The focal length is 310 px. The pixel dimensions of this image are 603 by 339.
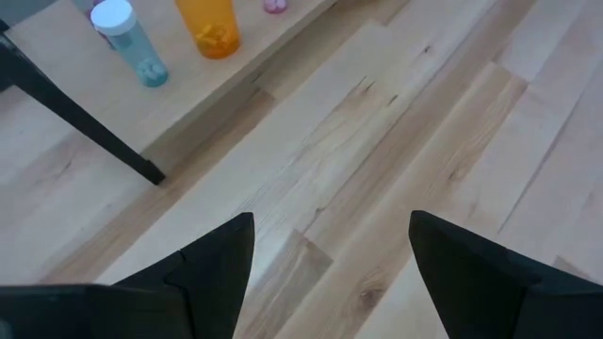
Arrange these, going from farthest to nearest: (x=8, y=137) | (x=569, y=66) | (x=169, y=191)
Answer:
(x=569, y=66), (x=8, y=137), (x=169, y=191)

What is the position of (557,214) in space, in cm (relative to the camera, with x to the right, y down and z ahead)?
(20.9, 3.4, 24.9)

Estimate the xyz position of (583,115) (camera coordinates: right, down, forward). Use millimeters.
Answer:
(264, -54, 286)

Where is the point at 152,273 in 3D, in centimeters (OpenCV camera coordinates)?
(-3.2, 2.1, 6.3)

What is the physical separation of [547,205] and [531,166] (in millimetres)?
36

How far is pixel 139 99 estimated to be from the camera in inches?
9.70

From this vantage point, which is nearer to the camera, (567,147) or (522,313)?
(522,313)

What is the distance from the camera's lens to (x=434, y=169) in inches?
10.53

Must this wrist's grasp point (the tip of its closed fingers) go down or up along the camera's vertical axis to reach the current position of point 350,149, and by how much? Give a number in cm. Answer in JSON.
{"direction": "up", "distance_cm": 4.0}

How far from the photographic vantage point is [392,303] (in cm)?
22.5

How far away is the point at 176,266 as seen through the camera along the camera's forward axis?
0.066 meters

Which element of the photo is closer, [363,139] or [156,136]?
[156,136]

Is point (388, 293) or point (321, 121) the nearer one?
point (388, 293)

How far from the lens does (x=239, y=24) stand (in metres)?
0.278

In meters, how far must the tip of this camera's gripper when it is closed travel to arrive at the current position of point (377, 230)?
0.149

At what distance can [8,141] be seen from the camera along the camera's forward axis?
28.4 centimetres

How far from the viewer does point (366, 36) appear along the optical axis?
331 mm

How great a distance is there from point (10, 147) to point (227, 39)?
0.229 m

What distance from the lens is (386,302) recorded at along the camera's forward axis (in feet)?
0.741

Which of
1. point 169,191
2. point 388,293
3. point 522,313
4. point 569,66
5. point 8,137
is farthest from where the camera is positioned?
point 569,66

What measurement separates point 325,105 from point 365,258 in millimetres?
146

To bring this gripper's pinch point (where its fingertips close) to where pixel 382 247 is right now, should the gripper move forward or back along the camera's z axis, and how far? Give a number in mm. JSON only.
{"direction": "forward", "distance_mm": 132}

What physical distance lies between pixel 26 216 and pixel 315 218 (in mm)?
243

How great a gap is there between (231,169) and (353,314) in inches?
6.08

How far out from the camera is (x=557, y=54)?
316 mm

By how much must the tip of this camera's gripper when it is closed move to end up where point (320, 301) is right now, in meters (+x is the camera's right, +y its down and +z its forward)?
(0.002, 0.077, 0.117)

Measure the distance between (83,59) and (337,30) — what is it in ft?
0.812
